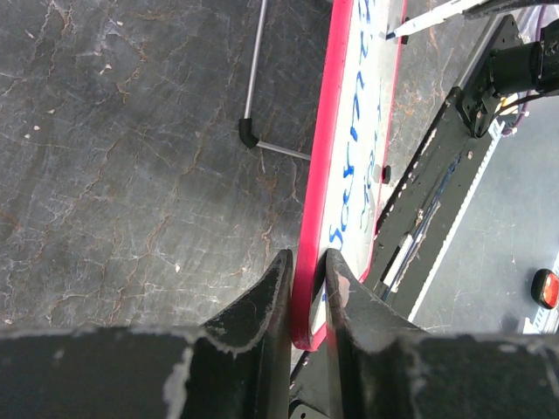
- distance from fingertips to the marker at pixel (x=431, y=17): 18.6 cm
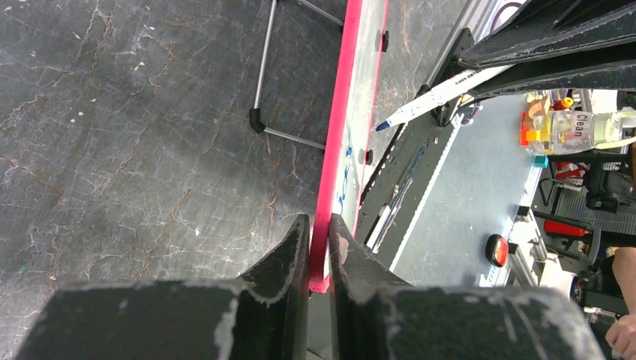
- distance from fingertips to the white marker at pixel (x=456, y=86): 9.5 cm
